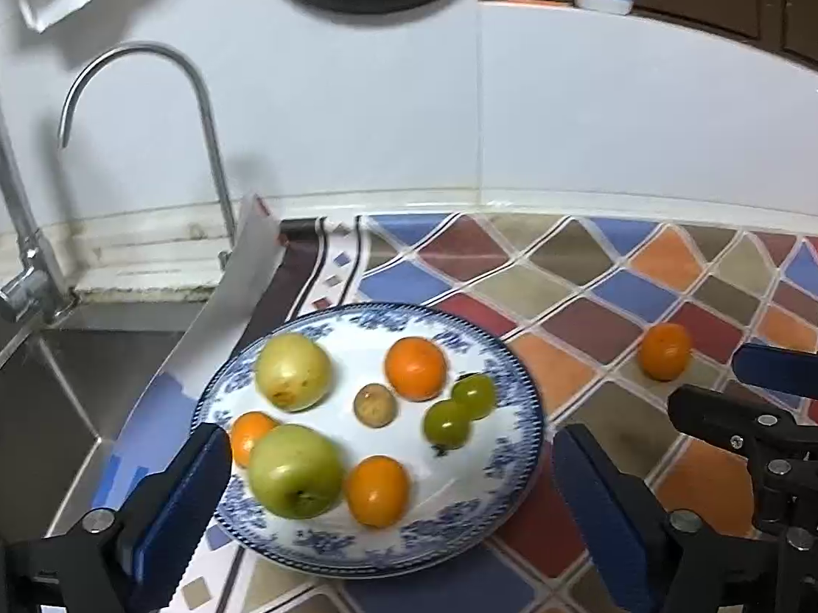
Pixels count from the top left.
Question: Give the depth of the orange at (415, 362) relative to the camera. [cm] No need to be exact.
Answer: About 27 cm

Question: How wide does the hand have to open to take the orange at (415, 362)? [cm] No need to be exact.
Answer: About 4 cm

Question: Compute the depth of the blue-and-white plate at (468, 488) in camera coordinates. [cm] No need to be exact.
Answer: About 22 cm

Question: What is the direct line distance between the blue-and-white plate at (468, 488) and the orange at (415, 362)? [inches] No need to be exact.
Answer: About 3 in

